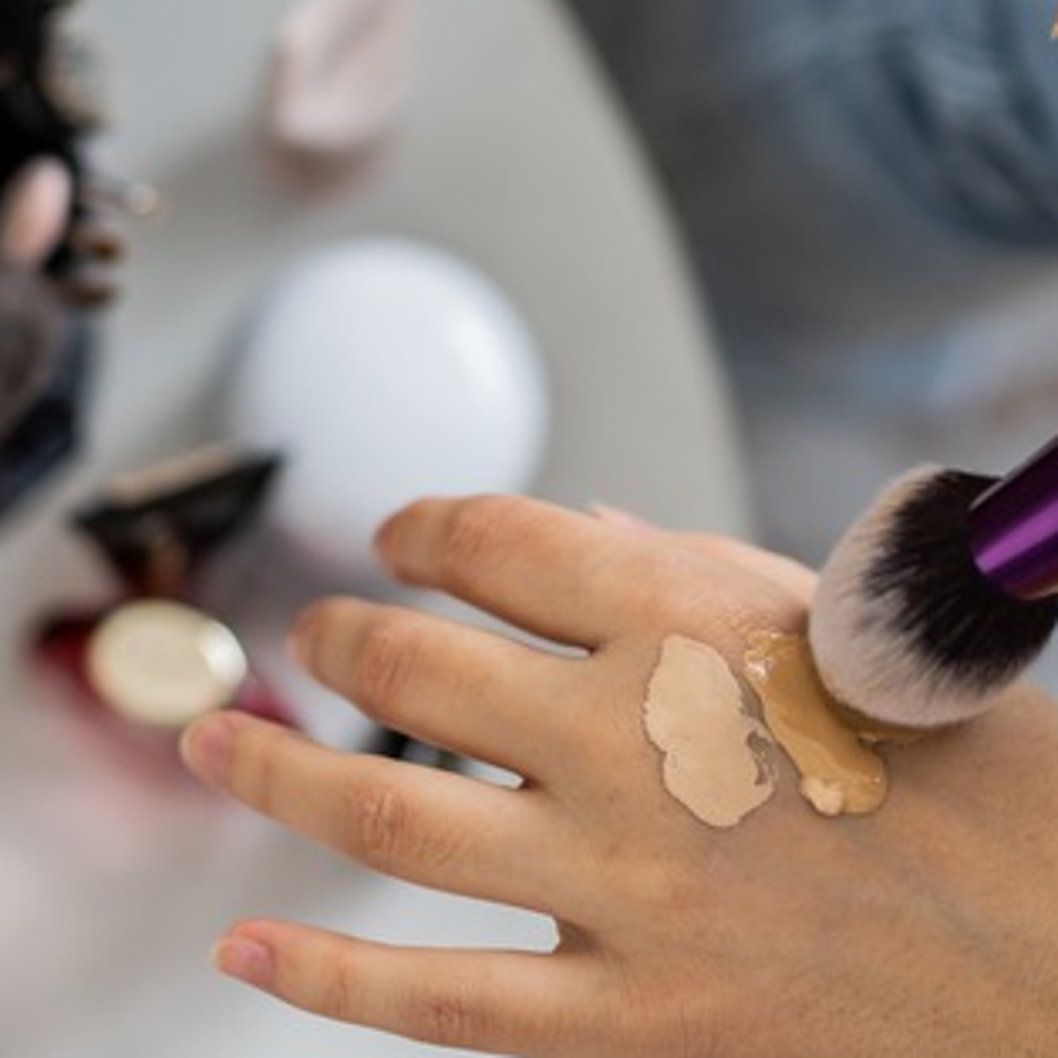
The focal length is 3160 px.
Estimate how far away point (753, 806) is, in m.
0.581
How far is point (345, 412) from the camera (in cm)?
68.9
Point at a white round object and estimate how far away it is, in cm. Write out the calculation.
Position in the image: (385, 392)
Endpoints: (271, 500), (503, 298)
Size in the image = sqrt((503 - 271)^2 + (500 - 298)^2) = 308 px
Real size: about 6.8 cm
Distance = focal length * real size / size in the image = 3160 * 6.8 / 308 = 69.8 cm
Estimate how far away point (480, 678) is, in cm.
58.9
